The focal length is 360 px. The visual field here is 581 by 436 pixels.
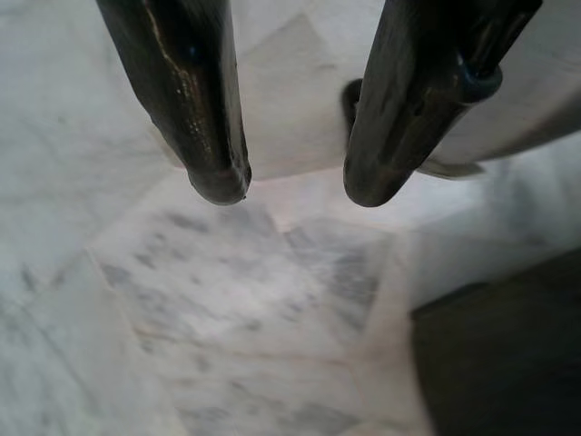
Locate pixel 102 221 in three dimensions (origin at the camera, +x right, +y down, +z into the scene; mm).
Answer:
(-347, 12, 641)

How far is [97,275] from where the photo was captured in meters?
0.644

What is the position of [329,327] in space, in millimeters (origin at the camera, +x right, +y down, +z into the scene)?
(59, 197, 627)

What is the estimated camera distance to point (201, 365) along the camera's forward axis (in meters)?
0.638

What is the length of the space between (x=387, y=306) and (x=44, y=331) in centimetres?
62.6

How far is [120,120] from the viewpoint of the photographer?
633mm

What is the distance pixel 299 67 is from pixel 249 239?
308 millimetres

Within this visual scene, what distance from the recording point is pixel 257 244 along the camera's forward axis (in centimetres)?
62.9

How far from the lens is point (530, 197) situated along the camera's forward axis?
2.036ft

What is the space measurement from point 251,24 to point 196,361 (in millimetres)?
599

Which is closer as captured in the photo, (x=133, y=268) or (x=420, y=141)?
(x=420, y=141)

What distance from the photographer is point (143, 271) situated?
2.096ft

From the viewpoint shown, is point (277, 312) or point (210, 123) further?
point (277, 312)

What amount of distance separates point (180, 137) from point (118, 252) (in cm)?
65.2

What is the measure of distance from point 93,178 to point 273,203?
0.329 m

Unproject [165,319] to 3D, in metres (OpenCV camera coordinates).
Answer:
(-0.232, 0.187, 0.639)

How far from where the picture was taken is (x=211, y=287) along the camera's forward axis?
634 mm

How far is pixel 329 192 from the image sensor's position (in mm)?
622

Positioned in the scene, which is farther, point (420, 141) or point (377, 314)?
point (377, 314)

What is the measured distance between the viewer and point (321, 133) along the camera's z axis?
0.617 meters

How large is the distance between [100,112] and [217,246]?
31.9 cm
